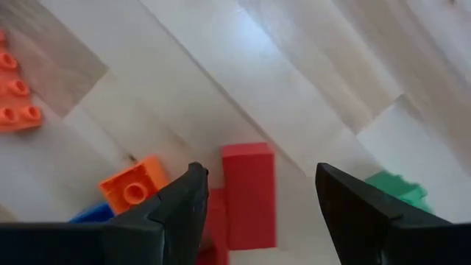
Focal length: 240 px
Prompt: Working left-to-right across the frame, which of the orange block at (131,186) and the small red block at (247,157) gets handled last, the small red block at (247,157) or the orange block at (131,186)?
Response: The small red block

Prompt: If the small red block at (247,157) were nudged slightly to the right from the camera's view, would the small red block at (247,157) and the orange block at (131,186) end up closer together or further apart?
Response: Further apart

